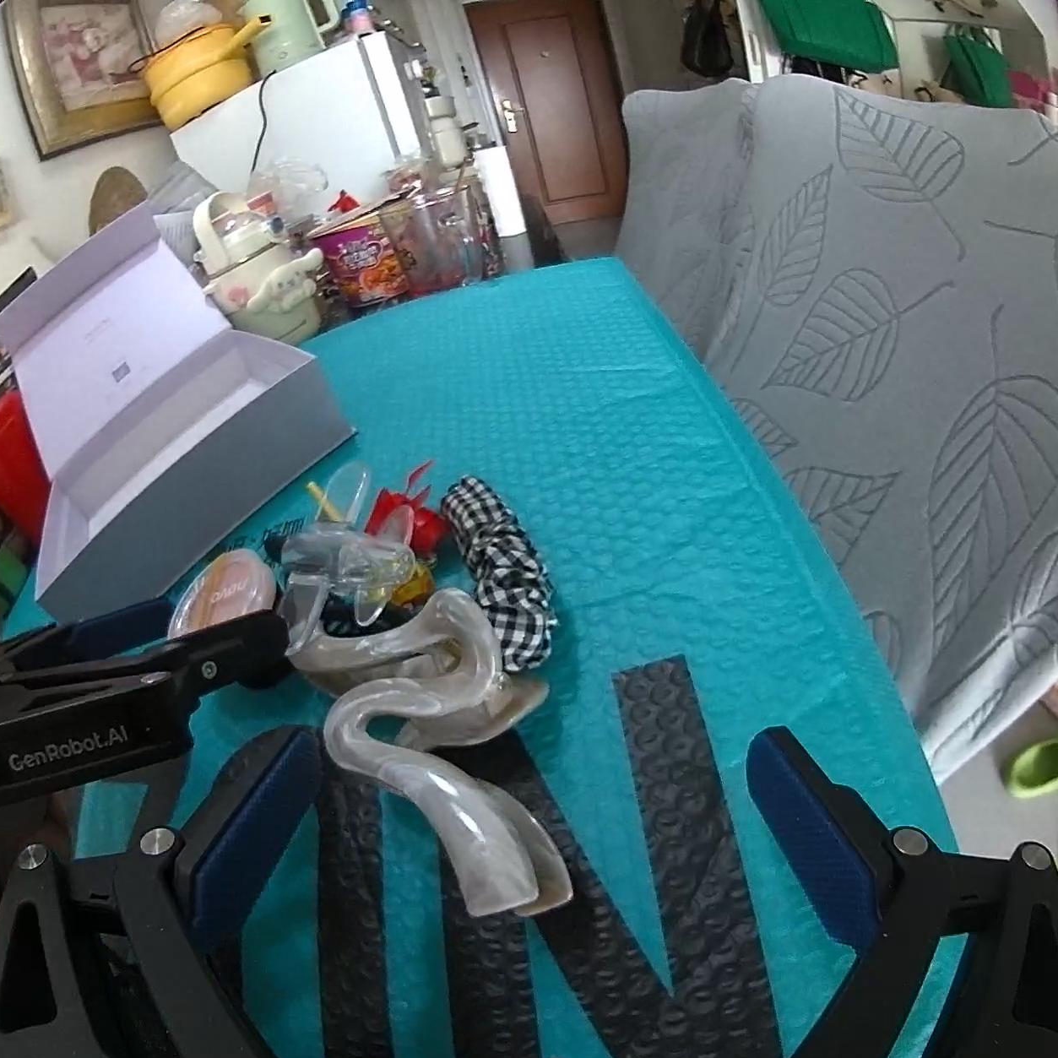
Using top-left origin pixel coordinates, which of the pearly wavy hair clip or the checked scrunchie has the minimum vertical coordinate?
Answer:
The checked scrunchie.
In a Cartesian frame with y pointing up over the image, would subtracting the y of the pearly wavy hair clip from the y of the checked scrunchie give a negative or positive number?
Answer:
Positive.
